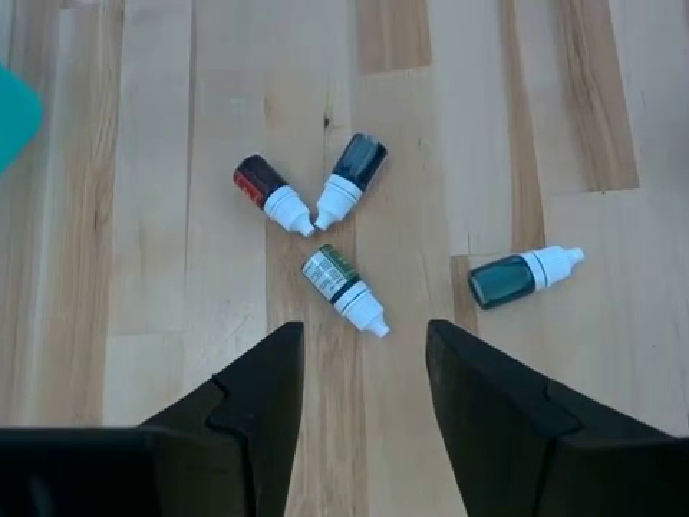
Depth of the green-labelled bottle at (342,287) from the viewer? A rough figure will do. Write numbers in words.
twenty-one centimetres
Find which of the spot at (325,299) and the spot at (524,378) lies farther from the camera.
the spot at (325,299)
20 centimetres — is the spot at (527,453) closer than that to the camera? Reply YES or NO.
YES
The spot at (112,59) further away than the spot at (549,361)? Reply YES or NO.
YES
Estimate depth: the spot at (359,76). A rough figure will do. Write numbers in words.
twenty-five centimetres
